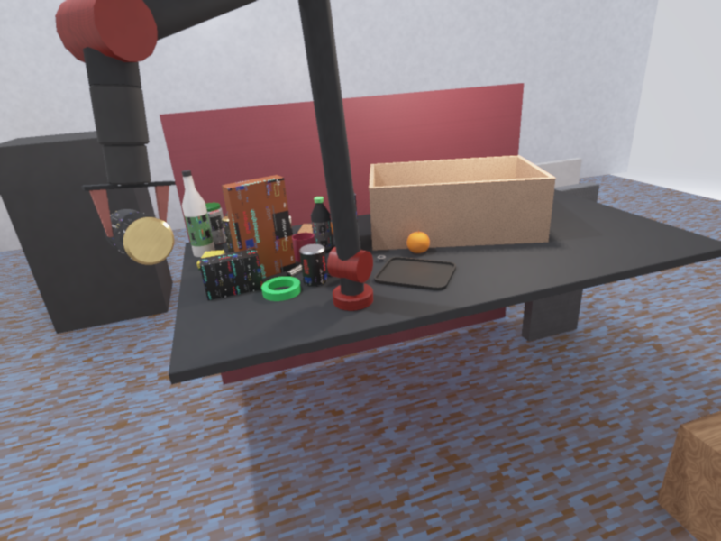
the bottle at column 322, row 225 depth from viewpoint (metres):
1.5
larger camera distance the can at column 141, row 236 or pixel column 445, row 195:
pixel column 445, row 195
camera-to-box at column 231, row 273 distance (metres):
1.3
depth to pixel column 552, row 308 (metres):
2.5
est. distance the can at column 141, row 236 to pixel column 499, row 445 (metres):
1.7
